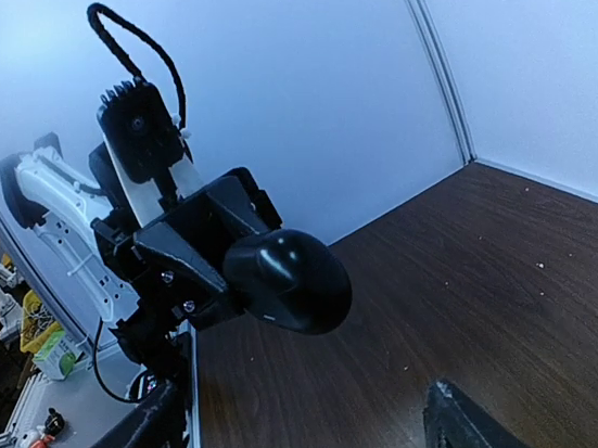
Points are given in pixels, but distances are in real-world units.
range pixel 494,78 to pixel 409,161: 275mm
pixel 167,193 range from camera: 214mm
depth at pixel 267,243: 115mm
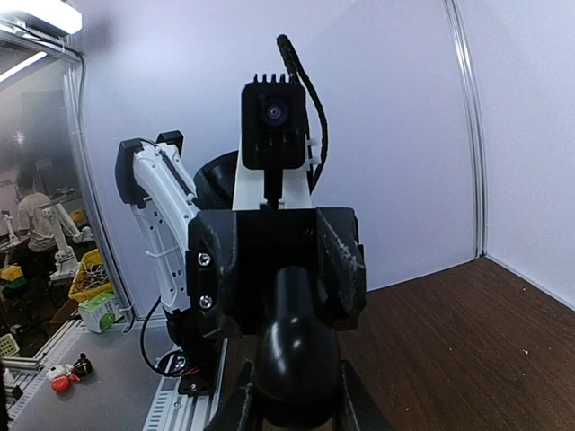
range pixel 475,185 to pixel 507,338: 466mm
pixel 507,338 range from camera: 423mm
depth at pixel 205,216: 144mm
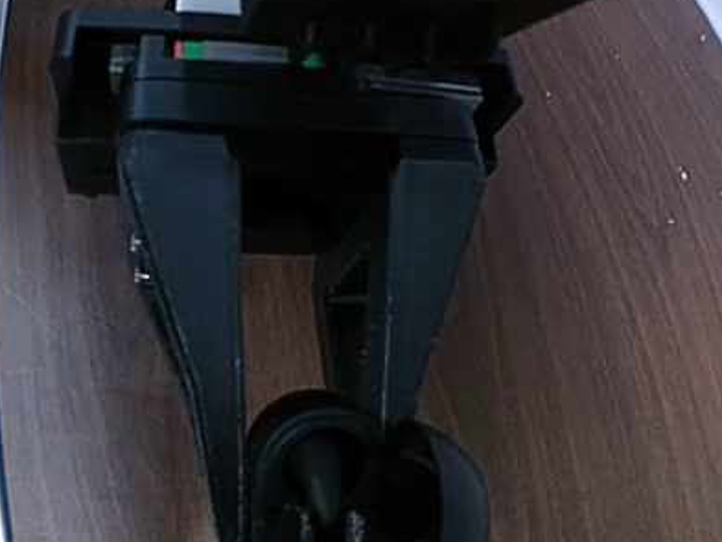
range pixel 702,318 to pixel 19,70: 533mm
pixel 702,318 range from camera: 437mm
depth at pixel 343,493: 100mm
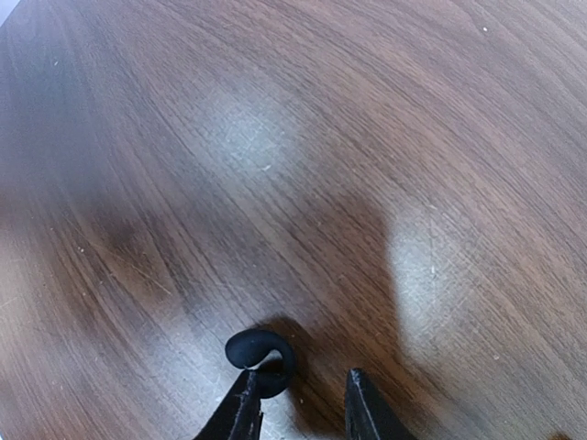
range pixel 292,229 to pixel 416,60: 88mm
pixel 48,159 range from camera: 158mm
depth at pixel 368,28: 120mm
